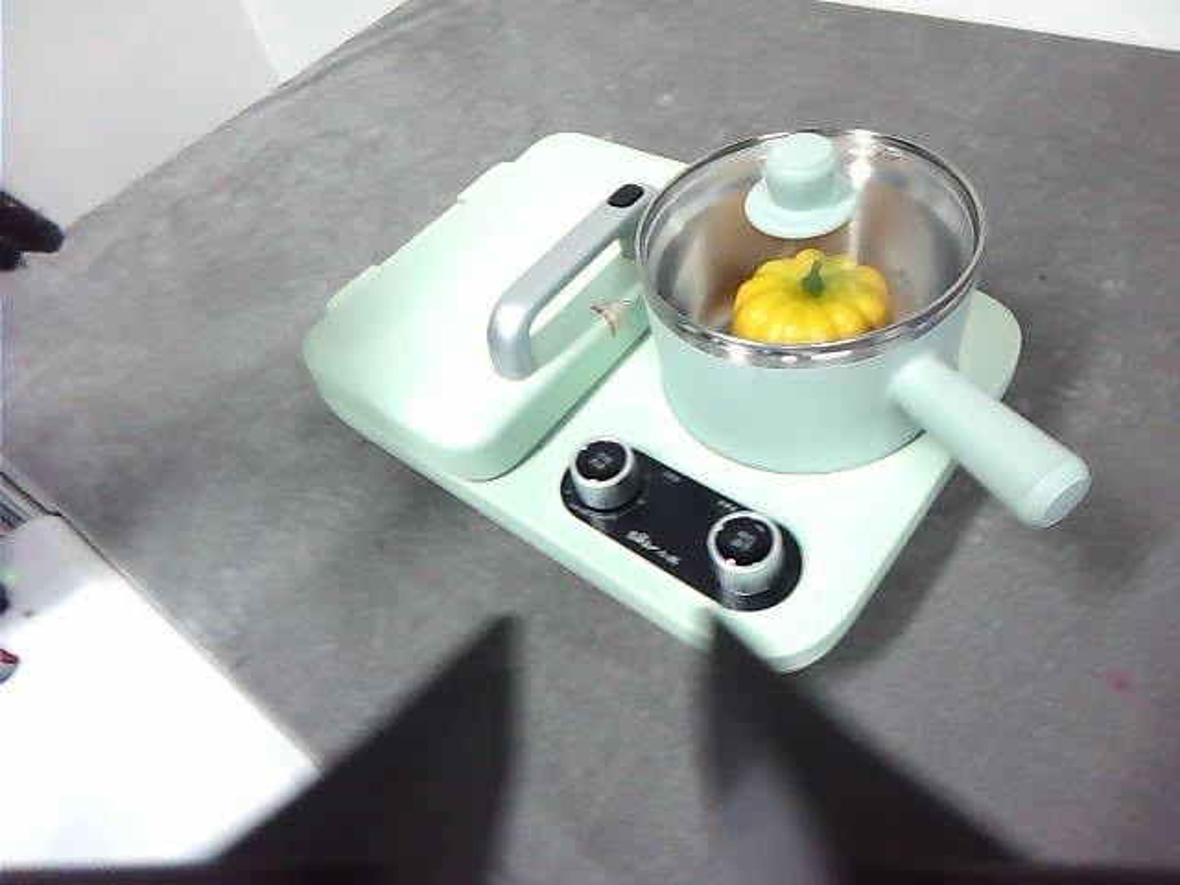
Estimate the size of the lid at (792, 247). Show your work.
True size ≈ 15.5 cm
Opposite edges: (639, 253), (983, 240)
Size in the image = √((983 - 639)² + (253 - 240)²) = 344 px
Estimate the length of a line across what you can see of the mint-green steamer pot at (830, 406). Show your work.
True size ≈ 17.0 cm
Opposite edges: (775, 471), (845, 132)
Size in the image = √((845 - 775)² + (471 - 132)²) = 346 px
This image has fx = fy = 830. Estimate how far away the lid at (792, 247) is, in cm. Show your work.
Depth = focal length · true size / size in the image = 830 · 15.5 / 344 = 37.4 cm
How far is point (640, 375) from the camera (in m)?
0.47
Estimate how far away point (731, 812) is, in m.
0.15
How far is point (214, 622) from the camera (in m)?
0.49
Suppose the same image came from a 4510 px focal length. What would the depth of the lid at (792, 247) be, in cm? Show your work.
Depth = focal length · true size / size in the image = 4510 · 15.5 / 344 = 203.2 cm
